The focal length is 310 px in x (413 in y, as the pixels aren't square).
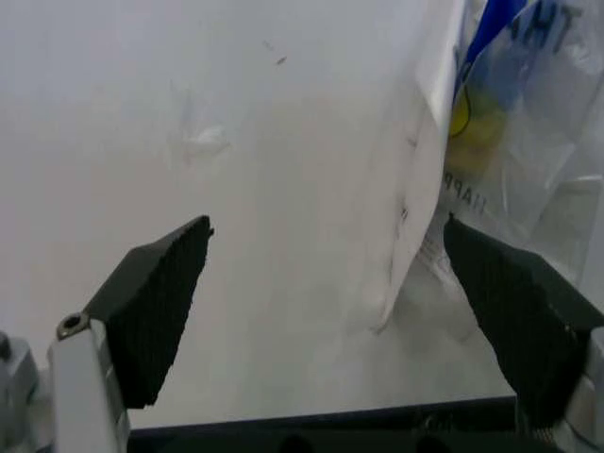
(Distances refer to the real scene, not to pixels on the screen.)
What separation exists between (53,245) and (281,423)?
1.185 ft

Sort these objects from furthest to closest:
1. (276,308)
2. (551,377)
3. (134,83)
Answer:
1. (276,308)
2. (134,83)
3. (551,377)

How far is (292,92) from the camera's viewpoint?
0.369 meters

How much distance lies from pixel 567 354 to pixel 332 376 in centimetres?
40.5

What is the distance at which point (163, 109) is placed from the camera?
359 mm

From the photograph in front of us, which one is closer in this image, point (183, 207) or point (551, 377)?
point (551, 377)

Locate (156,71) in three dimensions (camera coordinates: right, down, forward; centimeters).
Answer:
(-16.6, -13.8, 35.0)

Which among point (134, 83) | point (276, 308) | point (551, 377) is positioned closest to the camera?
point (551, 377)

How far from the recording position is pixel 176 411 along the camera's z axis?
1.443ft

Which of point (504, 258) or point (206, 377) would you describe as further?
point (206, 377)

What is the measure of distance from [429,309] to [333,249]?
164 millimetres

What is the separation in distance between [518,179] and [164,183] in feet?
1.481

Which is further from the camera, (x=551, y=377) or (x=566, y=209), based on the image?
(x=566, y=209)

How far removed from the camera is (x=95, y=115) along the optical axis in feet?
1.160

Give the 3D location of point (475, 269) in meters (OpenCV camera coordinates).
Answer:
(0.063, 0.011, 0.107)

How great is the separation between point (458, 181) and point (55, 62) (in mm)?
500

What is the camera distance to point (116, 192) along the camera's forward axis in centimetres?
37.3

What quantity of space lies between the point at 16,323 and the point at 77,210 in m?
0.149

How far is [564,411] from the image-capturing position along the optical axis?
75 mm

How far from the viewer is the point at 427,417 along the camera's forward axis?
0.476 meters

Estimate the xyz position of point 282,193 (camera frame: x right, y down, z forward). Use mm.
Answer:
(-20, -34, 391)

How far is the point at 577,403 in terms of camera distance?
70 mm

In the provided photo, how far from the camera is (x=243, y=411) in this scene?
0.447m
